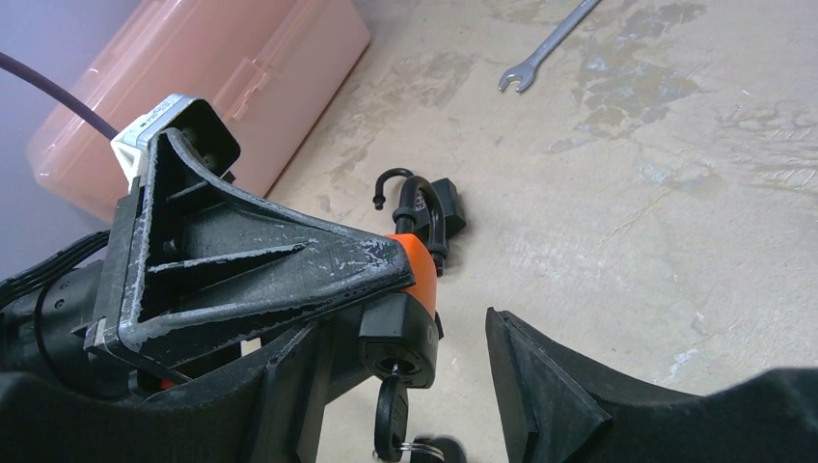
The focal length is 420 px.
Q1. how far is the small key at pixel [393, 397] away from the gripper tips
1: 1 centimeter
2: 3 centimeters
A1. 2

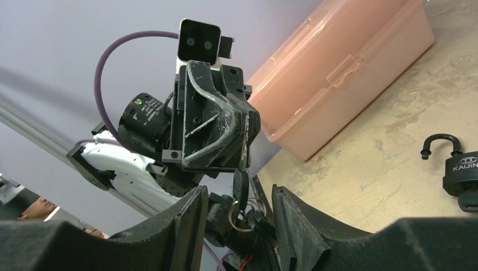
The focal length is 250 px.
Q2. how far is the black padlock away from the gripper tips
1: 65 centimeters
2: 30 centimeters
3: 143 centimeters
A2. 2

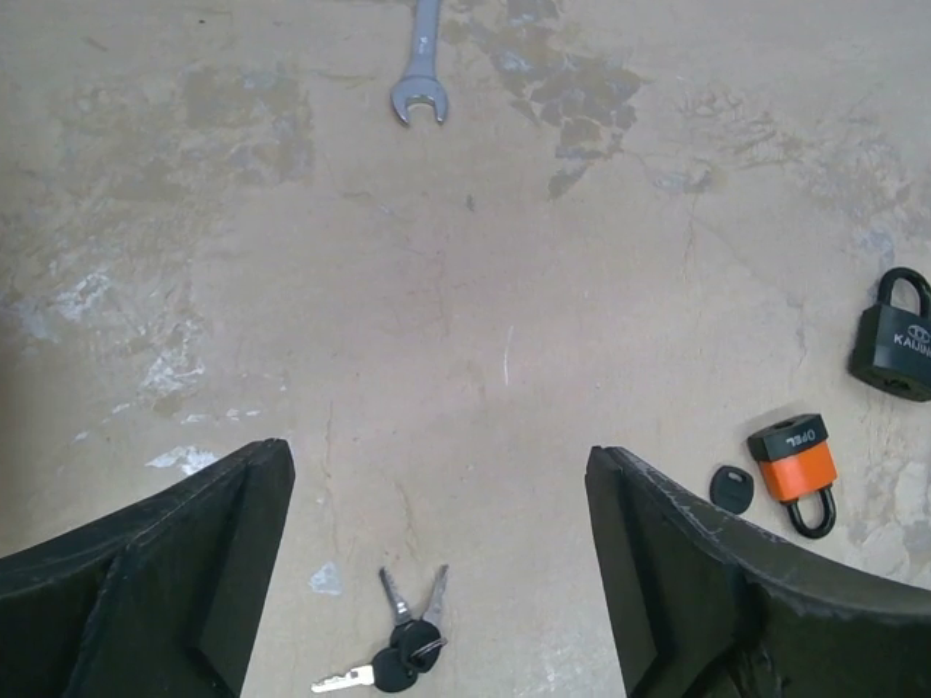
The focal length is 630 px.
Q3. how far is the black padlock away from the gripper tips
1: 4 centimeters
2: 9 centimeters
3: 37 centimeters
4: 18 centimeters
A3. 3

